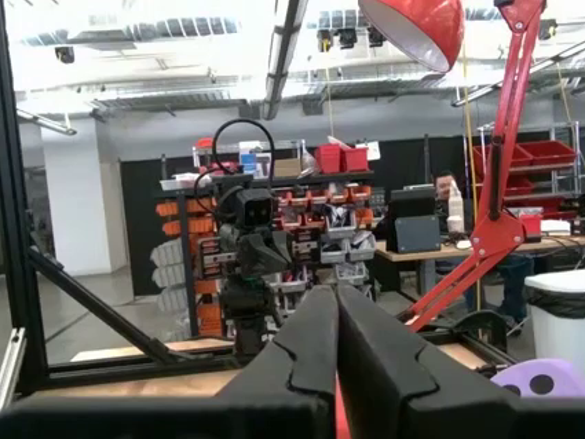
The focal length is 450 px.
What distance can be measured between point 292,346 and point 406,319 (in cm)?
47.3

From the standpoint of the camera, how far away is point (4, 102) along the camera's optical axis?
0.67 m

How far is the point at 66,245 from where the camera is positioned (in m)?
4.70

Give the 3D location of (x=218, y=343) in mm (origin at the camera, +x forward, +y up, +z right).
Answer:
(819, -229, -137)

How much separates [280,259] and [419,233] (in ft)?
5.76

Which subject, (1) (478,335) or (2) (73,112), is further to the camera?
(2) (73,112)

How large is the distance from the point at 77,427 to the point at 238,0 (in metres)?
3.74

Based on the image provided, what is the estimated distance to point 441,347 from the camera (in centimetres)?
73.6

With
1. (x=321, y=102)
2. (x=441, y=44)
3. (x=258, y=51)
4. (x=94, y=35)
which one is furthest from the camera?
(x=321, y=102)

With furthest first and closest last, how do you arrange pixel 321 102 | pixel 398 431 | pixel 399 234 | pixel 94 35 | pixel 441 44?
pixel 321 102 > pixel 94 35 > pixel 399 234 > pixel 441 44 > pixel 398 431

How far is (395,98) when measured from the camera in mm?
4868

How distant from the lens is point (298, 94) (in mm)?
4735

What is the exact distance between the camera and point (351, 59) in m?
4.37

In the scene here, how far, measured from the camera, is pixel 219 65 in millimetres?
4407

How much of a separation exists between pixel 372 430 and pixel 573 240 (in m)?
2.62

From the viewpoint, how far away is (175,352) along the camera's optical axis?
727 millimetres

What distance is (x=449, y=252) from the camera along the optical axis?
2180 millimetres

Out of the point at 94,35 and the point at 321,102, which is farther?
the point at 321,102

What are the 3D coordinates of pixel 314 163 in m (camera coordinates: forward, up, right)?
(2.272, 0.285, 0.111)

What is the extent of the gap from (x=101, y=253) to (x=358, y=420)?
5.08m

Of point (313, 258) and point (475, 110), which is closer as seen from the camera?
point (313, 258)

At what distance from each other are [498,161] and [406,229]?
1817 millimetres

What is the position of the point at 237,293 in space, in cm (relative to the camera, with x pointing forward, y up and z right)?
(72.6, -12.1, -9.0)
